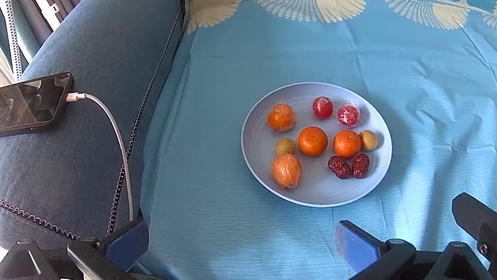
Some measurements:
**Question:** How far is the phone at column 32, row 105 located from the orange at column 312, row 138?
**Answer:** About 33.4 centimetres apart.

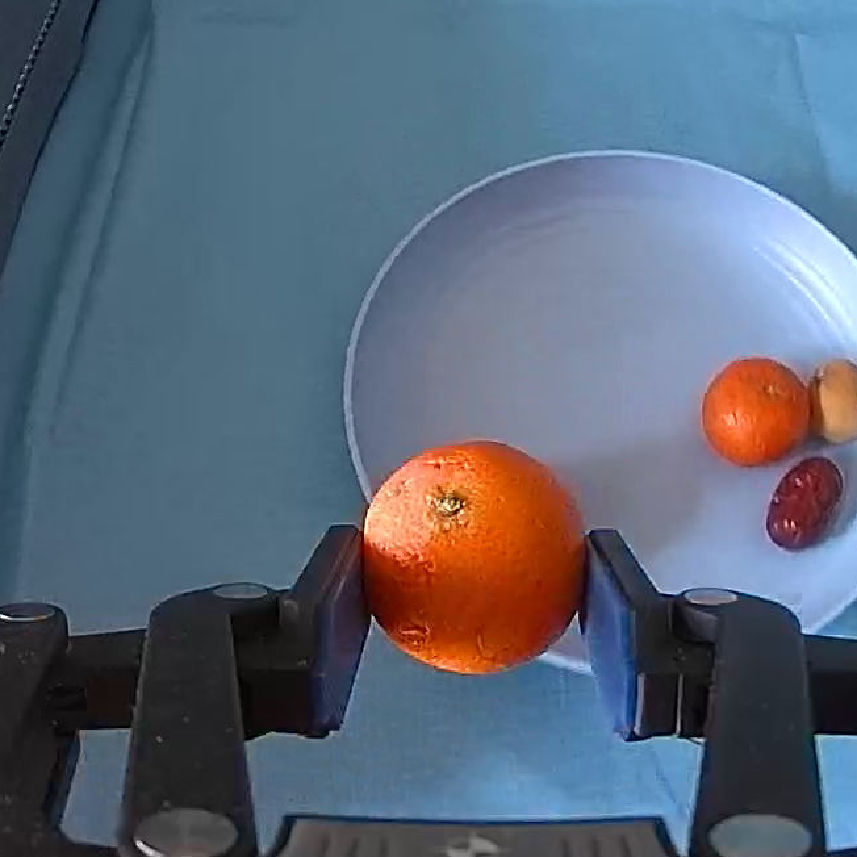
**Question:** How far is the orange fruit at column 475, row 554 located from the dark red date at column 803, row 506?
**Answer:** About 19.7 centimetres apart.

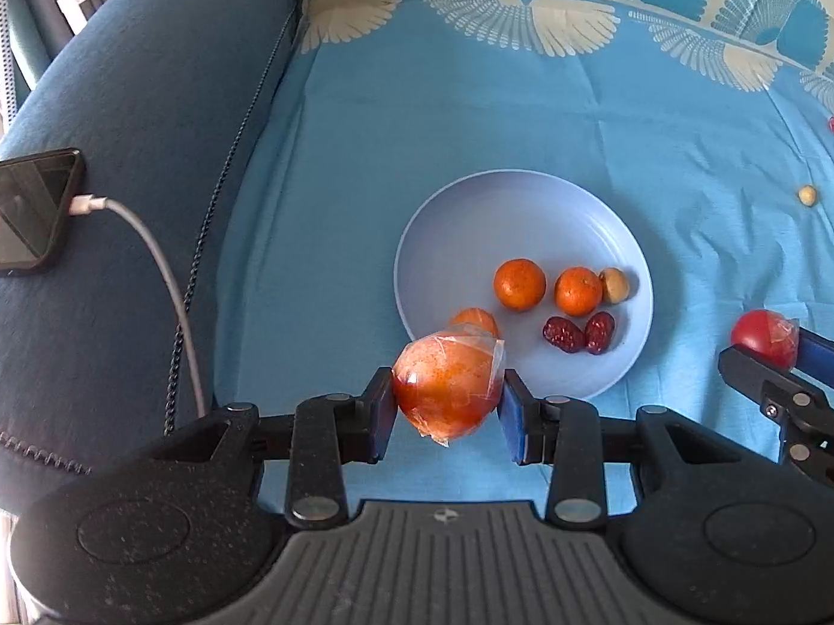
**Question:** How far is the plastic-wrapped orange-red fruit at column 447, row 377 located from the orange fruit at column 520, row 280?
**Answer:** About 18.6 centimetres apart.

